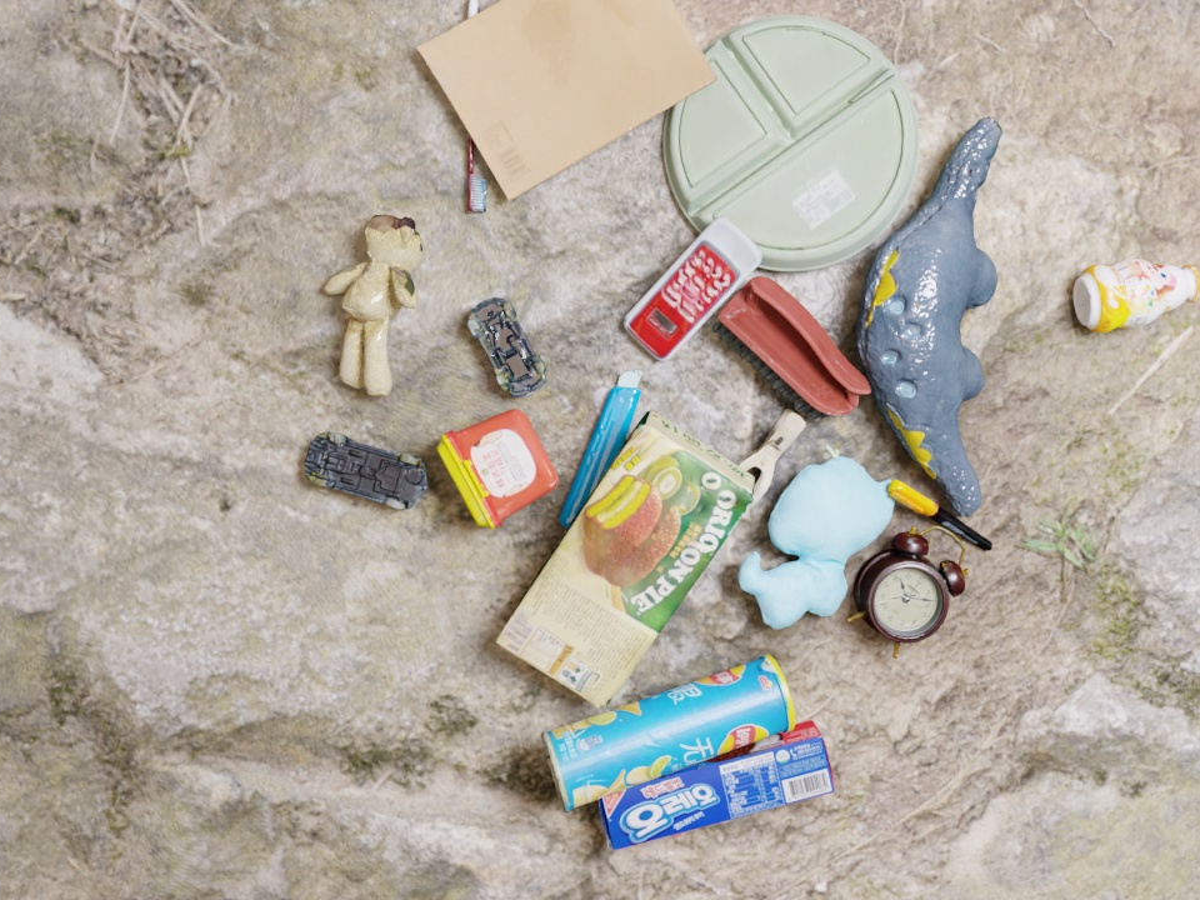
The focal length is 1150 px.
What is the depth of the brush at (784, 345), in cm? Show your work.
Opposite edges: (736, 293), (856, 406)
Real span across the line of sight ≈ 14.5 cm
Span in pixels = √((856 - 736)² + (406 - 293)²) = 165 px
Depth = focal length · real span / span in pixels = 1150 · 14.5 / 165 = 101.1 cm
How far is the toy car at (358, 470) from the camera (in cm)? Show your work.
Opposite edges: (305, 454), (427, 490)
Real span across the line of sight ≈ 11.0 cm
Span in pixels = √((427 - 305)² + (490 - 454)²) = 127 px
Depth = focal length · real span / span in pixels = 1150 · 11.0 / 127 = 99.6 cm
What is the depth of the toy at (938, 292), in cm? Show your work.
Opposite edges: (988, 118), (960, 515)
Real span across the line of sight ≈ 35.3 cm
Span in pixels = √((988 - 960)² + (515 - 118)²) = 398 px
Depth = focal length · real span / span in pixels = 1150 · 35.3 / 398 = 102.0 cm
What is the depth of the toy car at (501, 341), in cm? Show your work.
Opposite edges: (482, 301), (531, 393)
Real span across the line of sight ≈ 9.1 cm
Span in pixels = √((531 - 482)² + (393 - 301)²) = 104 px
Depth = focal length · real span / span in pixels = 1150 · 9.1 / 104 = 100.6 cm
